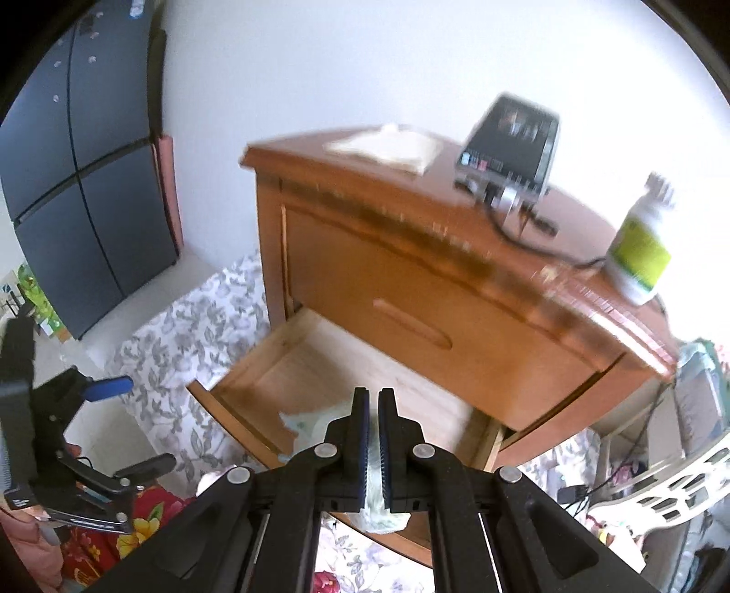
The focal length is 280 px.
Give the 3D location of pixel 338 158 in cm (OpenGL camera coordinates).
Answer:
(-2.8, 14.6, -22.2)

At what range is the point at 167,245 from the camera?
1299 millimetres

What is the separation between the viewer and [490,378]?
11.19 inches

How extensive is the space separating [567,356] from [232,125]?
3.693ft

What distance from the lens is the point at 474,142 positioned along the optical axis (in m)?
0.19

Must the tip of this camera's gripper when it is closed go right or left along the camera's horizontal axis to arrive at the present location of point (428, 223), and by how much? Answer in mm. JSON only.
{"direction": "right", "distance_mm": 41}

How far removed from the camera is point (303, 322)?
0.45 m

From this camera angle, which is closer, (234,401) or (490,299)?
(490,299)

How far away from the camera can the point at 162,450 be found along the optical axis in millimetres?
432

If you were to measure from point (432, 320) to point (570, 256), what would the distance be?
0.501 ft

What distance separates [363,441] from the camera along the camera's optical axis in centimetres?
8.6

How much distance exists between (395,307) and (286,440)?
0.24m

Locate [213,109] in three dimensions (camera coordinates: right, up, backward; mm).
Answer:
(-604, 821, -725)

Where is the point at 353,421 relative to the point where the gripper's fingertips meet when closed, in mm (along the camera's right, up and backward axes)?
(-7, 1, 34)

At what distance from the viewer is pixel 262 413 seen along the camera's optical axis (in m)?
0.38

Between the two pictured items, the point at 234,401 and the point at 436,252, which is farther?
the point at 234,401

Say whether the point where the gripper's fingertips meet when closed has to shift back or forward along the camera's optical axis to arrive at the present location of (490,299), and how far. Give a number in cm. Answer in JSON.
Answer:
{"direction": "forward", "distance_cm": 9.9}

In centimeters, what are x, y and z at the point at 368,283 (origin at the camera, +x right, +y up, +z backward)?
(0.0, 4.1, -30.2)

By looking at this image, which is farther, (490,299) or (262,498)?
(490,299)

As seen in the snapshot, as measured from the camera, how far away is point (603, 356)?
0.601 feet

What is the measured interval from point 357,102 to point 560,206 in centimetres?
50.9

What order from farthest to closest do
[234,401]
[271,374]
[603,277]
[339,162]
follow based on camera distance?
[271,374] > [234,401] > [339,162] > [603,277]

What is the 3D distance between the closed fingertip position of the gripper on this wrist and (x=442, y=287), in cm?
15.5

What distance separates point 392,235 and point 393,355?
6.40 inches

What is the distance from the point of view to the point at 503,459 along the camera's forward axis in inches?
13.44

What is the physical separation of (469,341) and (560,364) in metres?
0.10

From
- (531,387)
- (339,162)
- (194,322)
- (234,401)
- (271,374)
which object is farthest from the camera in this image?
(194,322)
